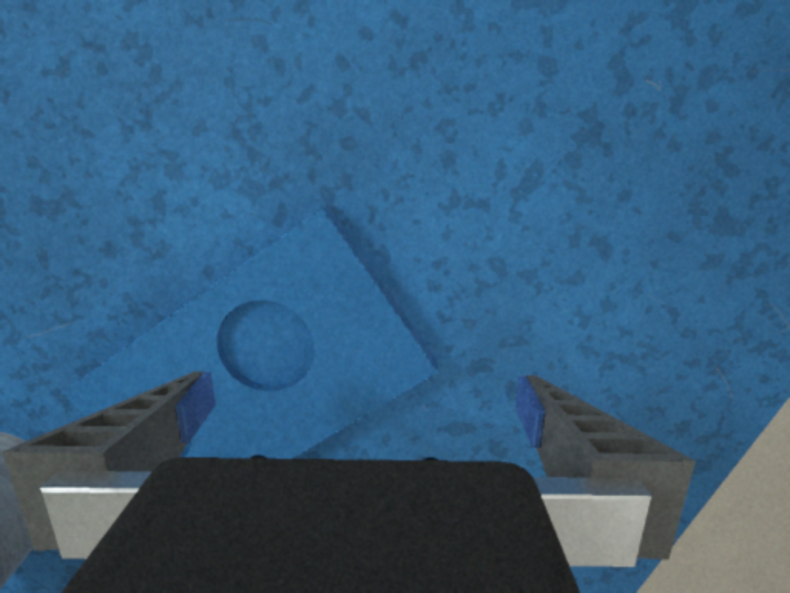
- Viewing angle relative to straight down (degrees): 17 degrees
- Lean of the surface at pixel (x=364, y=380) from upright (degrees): 90 degrees
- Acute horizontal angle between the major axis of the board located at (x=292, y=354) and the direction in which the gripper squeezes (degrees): 35 degrees
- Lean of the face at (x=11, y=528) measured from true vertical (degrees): 7 degrees
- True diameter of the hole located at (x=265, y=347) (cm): 4 centimeters
